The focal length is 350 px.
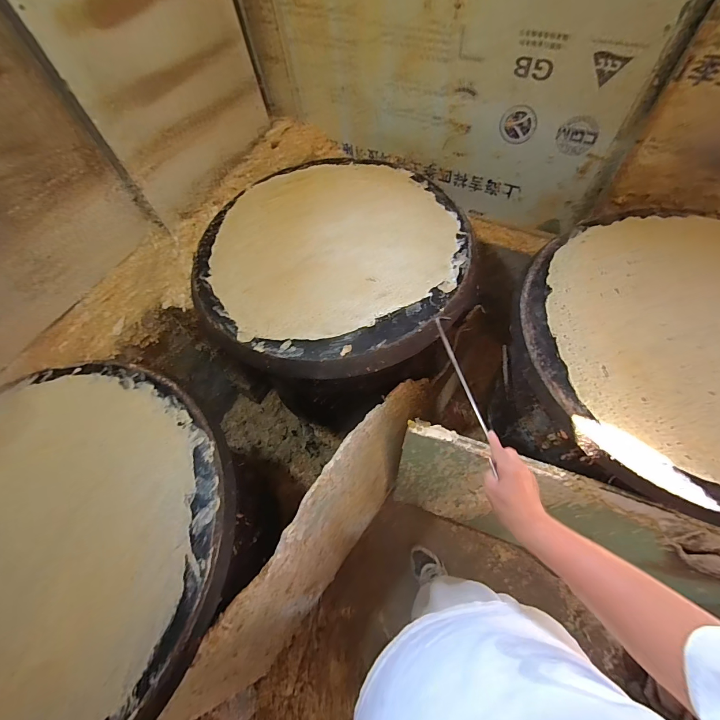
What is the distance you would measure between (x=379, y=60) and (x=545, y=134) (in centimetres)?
43.3

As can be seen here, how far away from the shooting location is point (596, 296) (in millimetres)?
646

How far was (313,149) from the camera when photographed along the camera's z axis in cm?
105.7

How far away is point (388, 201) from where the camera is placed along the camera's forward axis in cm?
79.3

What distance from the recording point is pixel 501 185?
38.11 inches

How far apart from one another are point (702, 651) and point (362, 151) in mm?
1201

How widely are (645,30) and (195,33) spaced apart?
2.928 ft

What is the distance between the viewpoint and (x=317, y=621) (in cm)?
98.3

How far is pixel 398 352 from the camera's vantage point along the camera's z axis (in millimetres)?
650

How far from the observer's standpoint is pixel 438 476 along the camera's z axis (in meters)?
0.805

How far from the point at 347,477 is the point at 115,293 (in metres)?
0.721

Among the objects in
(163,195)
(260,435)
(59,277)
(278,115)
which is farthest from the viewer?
(260,435)

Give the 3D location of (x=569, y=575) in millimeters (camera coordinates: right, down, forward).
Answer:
(229, 236, 382)

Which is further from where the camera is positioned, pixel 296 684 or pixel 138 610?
pixel 296 684

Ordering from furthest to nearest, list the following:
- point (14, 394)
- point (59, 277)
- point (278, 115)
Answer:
point (278, 115) > point (59, 277) > point (14, 394)

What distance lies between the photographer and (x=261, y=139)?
105.1 centimetres

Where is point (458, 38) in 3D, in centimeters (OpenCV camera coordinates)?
(20.8, -67.6, 73.5)

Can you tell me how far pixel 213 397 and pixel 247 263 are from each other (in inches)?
27.92

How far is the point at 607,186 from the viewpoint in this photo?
0.844 meters

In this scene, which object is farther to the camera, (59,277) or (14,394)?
(59,277)

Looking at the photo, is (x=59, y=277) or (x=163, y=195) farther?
(x=163, y=195)

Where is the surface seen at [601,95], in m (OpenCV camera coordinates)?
(0.495, -0.543, 0.717)

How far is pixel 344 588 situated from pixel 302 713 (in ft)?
0.925
